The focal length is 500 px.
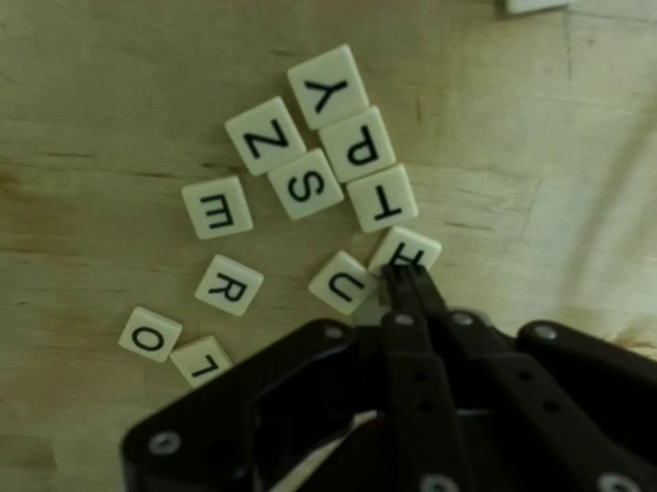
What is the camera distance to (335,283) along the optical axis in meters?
0.176

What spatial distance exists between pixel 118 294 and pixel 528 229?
0.472 feet

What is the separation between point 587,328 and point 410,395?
12.6 centimetres

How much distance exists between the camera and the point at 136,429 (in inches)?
3.46

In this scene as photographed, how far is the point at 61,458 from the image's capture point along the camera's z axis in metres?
0.219

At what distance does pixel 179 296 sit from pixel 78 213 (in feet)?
0.144

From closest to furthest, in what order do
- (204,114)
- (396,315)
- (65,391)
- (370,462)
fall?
1. (370,462)
2. (396,315)
3. (204,114)
4. (65,391)

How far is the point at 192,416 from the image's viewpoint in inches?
3.57

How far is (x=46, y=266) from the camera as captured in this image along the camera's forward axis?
0.173m

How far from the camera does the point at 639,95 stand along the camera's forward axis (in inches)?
5.85

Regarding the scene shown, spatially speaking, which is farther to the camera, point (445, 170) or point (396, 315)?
point (445, 170)

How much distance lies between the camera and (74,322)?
0.605 feet

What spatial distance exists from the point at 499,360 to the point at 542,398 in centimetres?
1.3

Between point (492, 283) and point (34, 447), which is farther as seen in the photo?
point (34, 447)

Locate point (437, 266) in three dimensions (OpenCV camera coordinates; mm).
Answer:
(38, 7, 175)

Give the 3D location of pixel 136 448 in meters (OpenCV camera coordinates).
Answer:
(-0.032, 0.034, 0.082)

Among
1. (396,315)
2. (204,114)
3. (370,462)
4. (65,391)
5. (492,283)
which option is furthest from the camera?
(65,391)

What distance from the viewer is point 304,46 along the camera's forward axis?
0.141 meters

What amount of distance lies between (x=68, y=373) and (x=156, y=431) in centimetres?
13.3

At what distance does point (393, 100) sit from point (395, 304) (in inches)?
2.34

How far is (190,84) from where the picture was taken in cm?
14.5

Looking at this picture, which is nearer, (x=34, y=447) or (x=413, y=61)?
(x=413, y=61)

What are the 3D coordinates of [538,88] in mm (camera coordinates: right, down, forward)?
(60, -45, 147)
